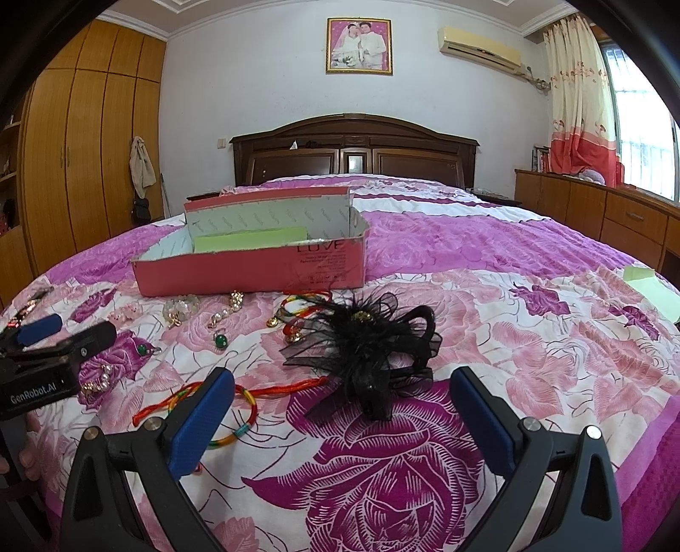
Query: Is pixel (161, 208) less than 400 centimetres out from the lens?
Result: yes
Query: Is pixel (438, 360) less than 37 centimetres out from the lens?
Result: yes
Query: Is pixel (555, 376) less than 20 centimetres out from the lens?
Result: yes
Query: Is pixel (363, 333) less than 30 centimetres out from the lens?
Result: yes
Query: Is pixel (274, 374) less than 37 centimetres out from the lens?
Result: yes
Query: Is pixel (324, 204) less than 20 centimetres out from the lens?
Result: no
